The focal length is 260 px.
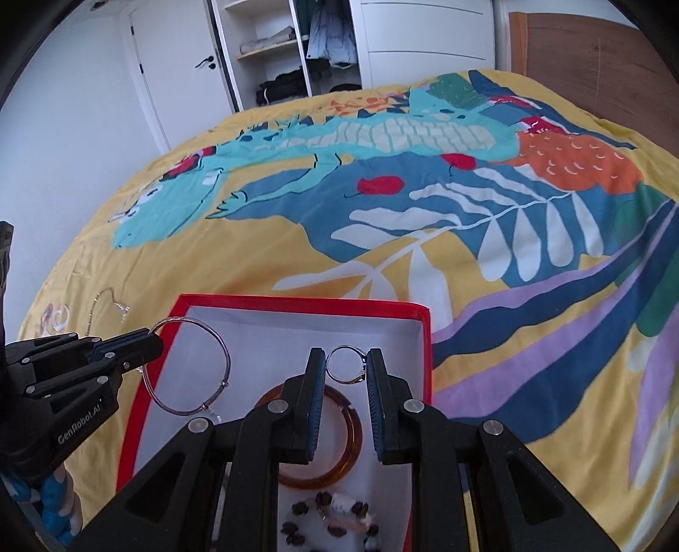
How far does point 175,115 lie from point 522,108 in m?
2.33

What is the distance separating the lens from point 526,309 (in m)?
0.17

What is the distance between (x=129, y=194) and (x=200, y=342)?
0.79 metres

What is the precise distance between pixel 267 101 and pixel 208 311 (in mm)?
1553

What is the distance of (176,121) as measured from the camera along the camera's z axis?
149.0 cm

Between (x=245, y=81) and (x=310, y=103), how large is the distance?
2.339ft

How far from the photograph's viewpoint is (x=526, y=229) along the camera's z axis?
0.23 meters

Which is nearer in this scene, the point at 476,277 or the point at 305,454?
the point at 305,454

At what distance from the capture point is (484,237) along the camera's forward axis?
0.23m

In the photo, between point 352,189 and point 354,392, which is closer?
point 354,392

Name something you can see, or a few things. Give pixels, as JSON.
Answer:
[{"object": "small ring", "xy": [344, 349]}]

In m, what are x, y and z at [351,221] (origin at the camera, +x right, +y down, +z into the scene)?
(0.007, -0.073, 0.276)

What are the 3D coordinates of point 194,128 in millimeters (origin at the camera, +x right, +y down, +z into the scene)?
(-1211, -1298, 1546)

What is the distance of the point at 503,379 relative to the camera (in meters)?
0.15

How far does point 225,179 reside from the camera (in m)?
0.43

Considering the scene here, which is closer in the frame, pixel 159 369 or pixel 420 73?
pixel 159 369

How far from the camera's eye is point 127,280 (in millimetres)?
292

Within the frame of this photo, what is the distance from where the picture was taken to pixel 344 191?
12.61 inches
